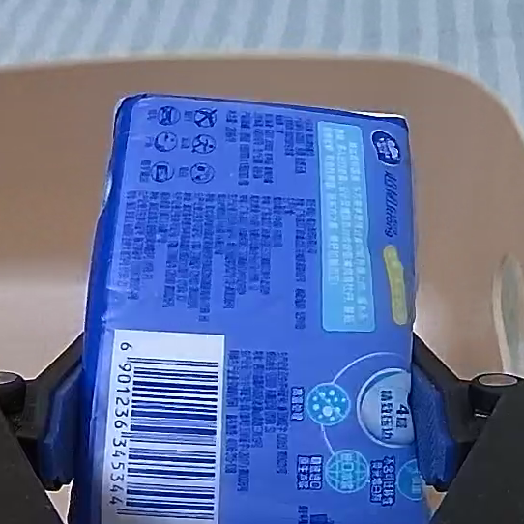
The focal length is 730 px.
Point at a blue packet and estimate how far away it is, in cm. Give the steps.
Pixel: (251, 281)
Endpoints: (85, 323), (411, 325)
Apparent span = √((411 − 85)² + (325 − 323)²) = 326 px
Real span ≈ 5.3 cm
Depth = focal length × real span ÷ apparent span = 730 × 5.3 ÷ 326 = 11.9 cm
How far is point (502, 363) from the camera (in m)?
0.217
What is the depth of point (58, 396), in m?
0.100
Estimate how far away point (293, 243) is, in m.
0.121
